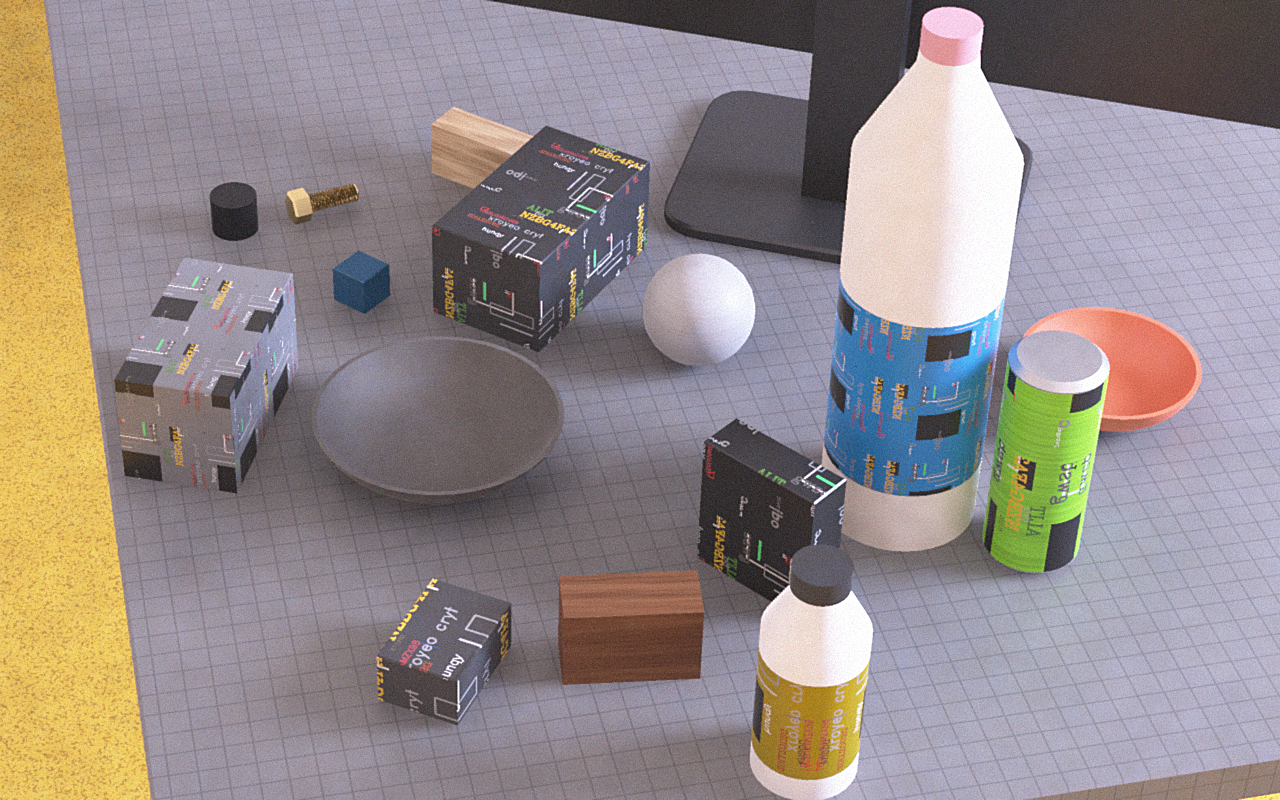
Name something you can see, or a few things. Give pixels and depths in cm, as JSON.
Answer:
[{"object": "ball", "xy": [698, 309], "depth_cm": 161.1}, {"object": "cylinder", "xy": [234, 211], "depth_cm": 172.8}]

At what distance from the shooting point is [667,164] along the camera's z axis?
5.985ft

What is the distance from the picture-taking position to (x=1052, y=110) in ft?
6.203

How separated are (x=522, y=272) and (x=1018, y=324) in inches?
12.20

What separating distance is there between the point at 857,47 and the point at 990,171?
1.093 ft

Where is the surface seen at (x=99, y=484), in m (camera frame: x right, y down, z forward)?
(-0.563, 0.088, 2.888)

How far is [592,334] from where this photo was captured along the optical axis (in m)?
1.678

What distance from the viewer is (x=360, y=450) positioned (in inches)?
61.98

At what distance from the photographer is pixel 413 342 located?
1615mm

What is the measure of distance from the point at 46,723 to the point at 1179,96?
4.492ft

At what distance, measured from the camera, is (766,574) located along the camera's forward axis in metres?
1.487

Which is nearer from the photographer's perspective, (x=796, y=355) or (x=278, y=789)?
(x=278, y=789)

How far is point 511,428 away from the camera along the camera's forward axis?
5.229 feet

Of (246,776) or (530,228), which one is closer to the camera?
(246,776)

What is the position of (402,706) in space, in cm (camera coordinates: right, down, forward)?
(-12.2, 15.7, 142.4)

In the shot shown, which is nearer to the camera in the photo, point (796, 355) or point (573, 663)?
point (573, 663)

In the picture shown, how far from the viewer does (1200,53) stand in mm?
1678

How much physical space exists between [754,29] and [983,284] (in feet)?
1.240
